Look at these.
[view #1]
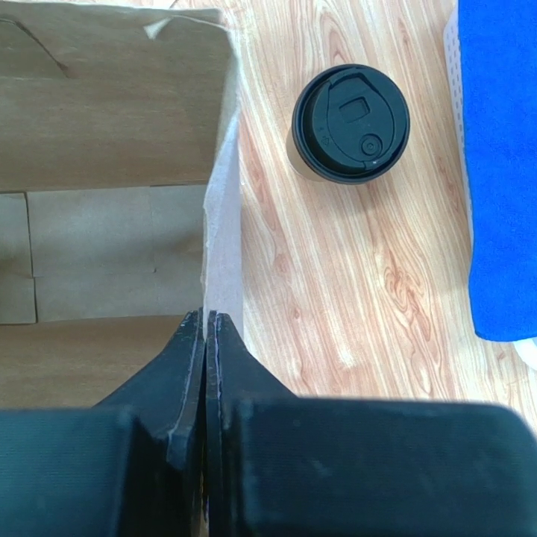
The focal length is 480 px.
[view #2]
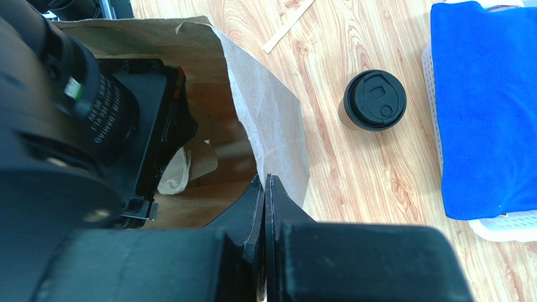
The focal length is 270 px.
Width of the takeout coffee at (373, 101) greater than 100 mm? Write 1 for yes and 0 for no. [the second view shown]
0
